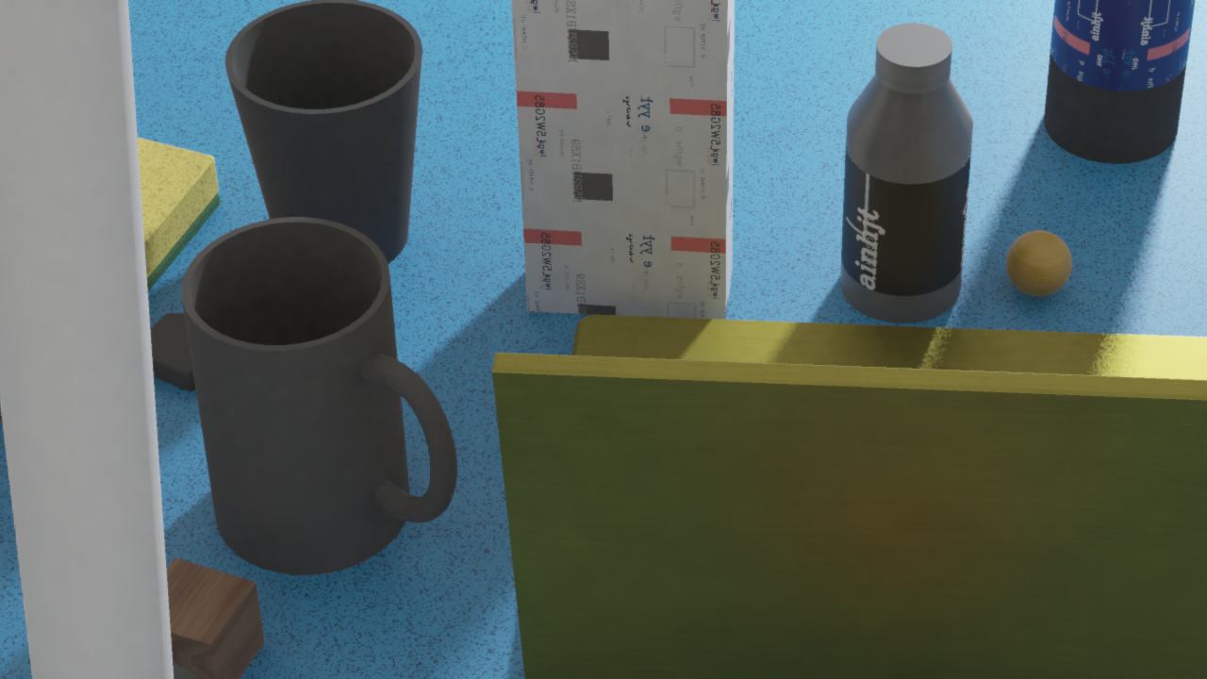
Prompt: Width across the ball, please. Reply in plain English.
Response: Width-wise, the ball comes in at 2.7 cm.

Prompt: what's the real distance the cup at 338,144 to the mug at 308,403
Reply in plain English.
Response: The direct distance between the cup at 338,144 and the mug at 308,403 works out to 16.7 cm.

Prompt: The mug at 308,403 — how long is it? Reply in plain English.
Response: The overall length of the mug at 308,403 works out to 13.5 cm.

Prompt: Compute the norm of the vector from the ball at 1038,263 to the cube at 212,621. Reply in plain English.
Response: The distance separating the ball at 1038,263 and the cube at 212,621 is roughly 38.2 cm.

